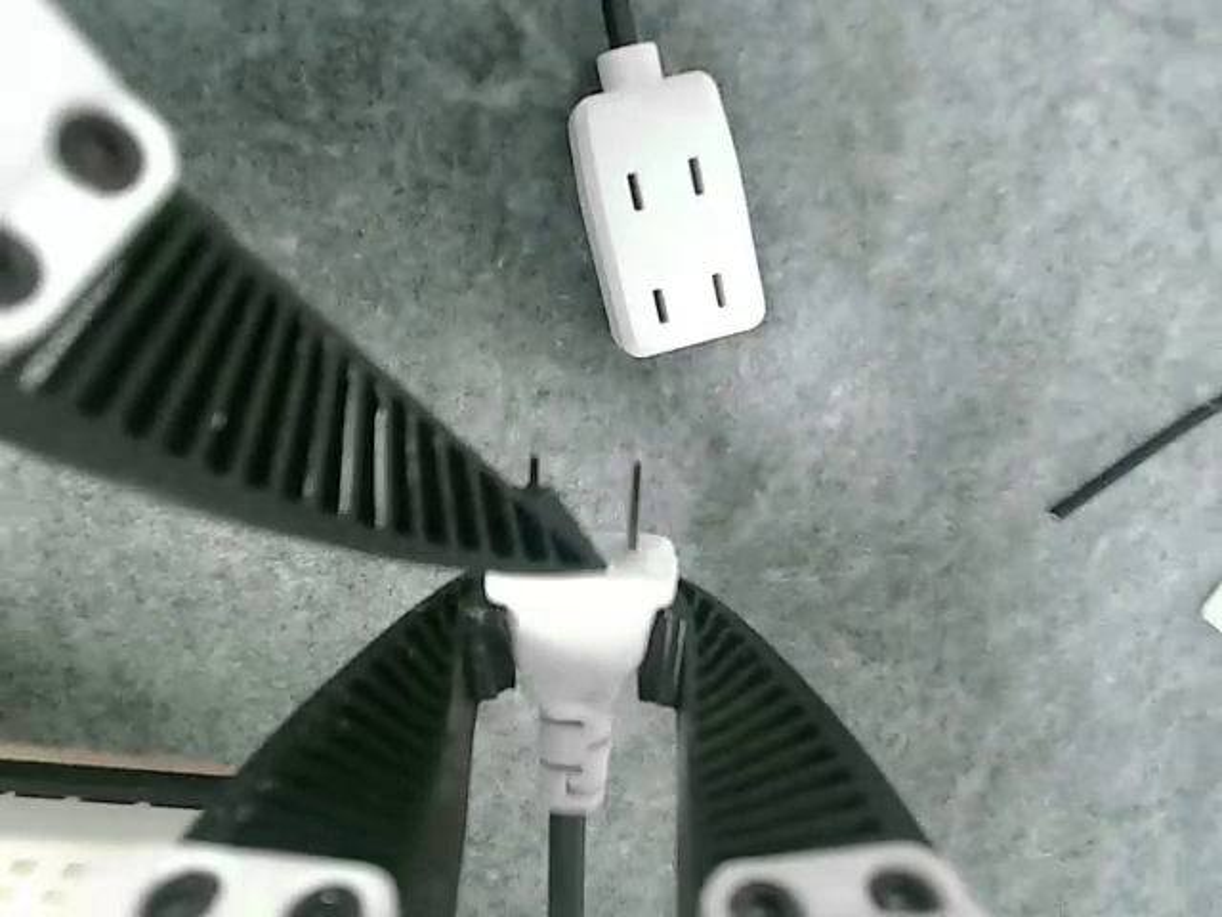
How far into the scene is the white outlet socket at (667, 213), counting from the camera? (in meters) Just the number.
0.16

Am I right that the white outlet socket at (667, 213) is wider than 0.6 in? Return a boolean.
True

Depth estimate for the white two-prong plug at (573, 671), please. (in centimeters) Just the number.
11

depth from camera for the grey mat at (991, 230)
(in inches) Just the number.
8

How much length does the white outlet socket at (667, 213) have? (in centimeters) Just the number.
6

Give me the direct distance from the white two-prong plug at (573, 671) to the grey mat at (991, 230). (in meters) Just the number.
0.14

